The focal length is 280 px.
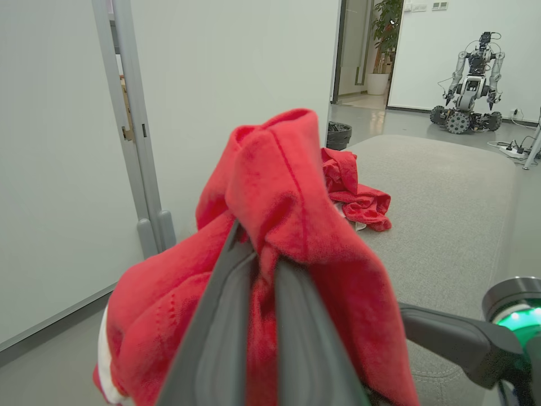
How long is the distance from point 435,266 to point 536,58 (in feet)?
11.606

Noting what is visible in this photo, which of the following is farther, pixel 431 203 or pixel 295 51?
pixel 295 51

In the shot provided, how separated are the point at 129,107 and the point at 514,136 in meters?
3.389

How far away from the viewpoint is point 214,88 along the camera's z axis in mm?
816

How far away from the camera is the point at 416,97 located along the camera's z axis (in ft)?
11.393

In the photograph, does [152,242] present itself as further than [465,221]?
Yes

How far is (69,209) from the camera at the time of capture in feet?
1.986

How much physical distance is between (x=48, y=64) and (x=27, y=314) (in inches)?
22.06

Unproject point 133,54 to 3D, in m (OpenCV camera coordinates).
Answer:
(-0.323, -0.352, 0.614)

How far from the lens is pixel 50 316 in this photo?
63.9 centimetres

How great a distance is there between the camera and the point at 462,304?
0.374 m

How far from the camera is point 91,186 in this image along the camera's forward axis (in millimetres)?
630

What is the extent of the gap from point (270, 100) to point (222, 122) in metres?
0.250

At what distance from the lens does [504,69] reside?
282.5 cm

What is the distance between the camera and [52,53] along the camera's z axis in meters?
0.495

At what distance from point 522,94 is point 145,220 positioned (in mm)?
3757

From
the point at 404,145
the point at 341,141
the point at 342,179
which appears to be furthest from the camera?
the point at 341,141

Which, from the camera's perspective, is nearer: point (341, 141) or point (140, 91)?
point (140, 91)

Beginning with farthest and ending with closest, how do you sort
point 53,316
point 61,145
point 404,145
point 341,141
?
point 341,141
point 404,145
point 53,316
point 61,145

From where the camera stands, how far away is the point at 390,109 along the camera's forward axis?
3807 mm

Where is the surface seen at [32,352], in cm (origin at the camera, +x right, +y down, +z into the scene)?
(-58.9, 37.4, 63.4)

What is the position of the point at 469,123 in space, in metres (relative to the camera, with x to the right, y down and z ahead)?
(1.958, -0.783, 2.765)

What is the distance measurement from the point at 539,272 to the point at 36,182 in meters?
1.612
